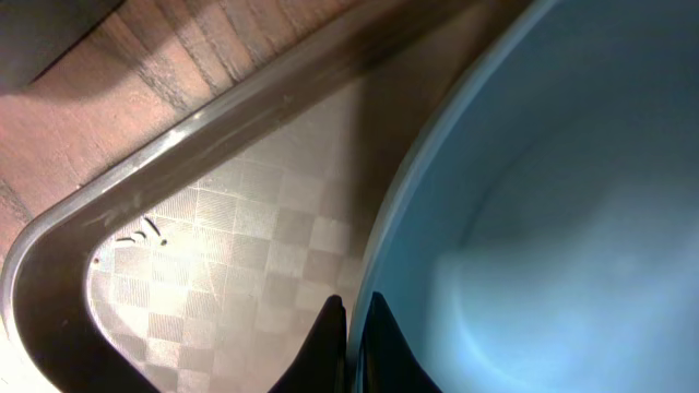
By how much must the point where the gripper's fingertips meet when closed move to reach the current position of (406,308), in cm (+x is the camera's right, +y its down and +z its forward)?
(1.9, 0.0, 1.3)

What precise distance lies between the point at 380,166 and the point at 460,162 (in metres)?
0.024

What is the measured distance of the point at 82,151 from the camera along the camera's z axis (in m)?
0.105

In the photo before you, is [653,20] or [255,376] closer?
[653,20]

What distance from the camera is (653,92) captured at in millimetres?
100

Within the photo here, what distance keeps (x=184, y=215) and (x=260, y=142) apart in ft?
0.115

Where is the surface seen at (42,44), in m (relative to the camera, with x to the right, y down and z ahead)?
(-0.080, -0.040, 0.093)

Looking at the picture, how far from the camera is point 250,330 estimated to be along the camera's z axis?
0.425ft

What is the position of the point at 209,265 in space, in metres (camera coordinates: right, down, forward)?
(-0.046, 0.024, 0.120)

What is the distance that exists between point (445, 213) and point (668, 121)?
71mm

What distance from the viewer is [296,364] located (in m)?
0.063

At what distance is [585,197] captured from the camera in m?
0.110

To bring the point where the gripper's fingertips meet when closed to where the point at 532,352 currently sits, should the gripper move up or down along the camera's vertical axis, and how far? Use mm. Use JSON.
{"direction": "down", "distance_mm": 21}

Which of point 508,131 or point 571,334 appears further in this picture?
point 571,334

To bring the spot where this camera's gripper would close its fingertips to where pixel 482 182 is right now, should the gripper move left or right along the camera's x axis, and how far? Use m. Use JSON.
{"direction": "right", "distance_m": 0.040}

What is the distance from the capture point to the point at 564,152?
0.346ft

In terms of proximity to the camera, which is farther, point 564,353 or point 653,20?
point 564,353

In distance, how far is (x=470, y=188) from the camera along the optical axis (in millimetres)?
104

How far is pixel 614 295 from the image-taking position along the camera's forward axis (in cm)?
12.2

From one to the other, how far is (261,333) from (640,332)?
0.448 ft

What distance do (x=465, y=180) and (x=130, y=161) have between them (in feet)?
0.326

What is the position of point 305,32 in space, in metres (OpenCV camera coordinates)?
(-0.011, -0.044, 0.096)

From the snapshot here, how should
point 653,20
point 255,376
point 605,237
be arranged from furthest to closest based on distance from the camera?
point 255,376 > point 605,237 > point 653,20

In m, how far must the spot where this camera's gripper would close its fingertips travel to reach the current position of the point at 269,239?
0.039

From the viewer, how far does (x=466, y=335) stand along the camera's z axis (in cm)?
12.0

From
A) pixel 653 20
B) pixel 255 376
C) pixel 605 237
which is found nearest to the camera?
pixel 653 20

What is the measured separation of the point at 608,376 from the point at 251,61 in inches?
6.47
